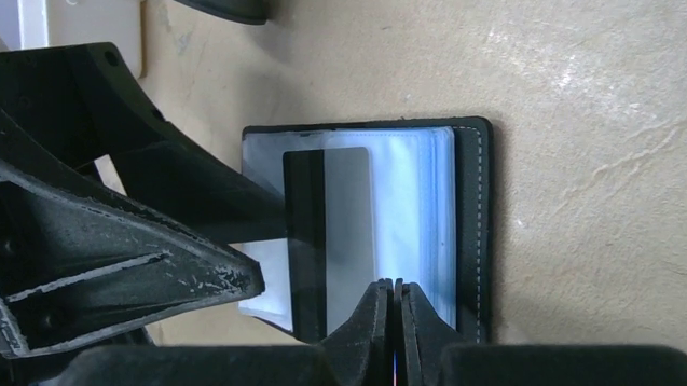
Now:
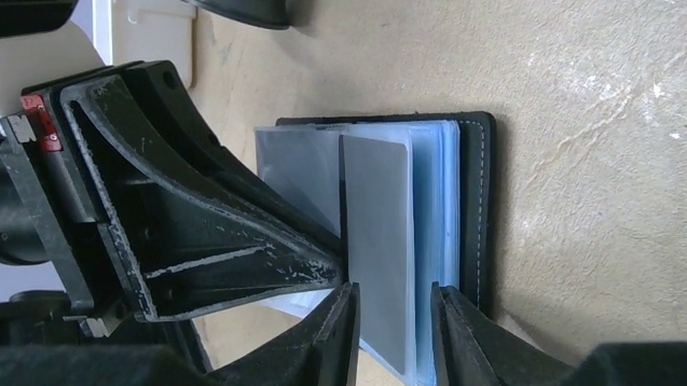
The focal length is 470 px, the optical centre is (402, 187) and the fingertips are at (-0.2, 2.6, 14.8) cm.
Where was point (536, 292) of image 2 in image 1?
[564, 322]
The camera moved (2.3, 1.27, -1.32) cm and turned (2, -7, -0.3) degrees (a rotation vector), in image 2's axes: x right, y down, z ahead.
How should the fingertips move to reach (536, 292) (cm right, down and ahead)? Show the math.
Same point in image 1: (564, 322)
Lens distortion: small
Corrected for the turn = (564, 322) rotated by (-2, 7, 0.3) degrees = (633, 349)
Shift in x = 633 - 536 = 97 px
Pixels from centre = 633 - 402 = 231 px
Depth = (focal length * move right - pixels from centre * move ahead) / shift = (470 * 2.3 - 231 * (-1.32)) / 97 = (1081 - (-304.92)) / 97 = 1385.92 / 97 = 14.3 cm
Right of the camera = (x - centre x) * depth / focal length = (536 - 402) * 14.3 / 470 = 4.1 cm
Down from the camera = (y - centre y) * depth / focal length = (292 - 187) * 14.3 / 470 = 3.2 cm
From the fingertips = (right, down, depth) - fingertips = (4.1, 3.2, 14.3) - (-0.2, 2.6, 14.8) = (4.3, 0.6, -0.5) cm
Between the fingers? maybe
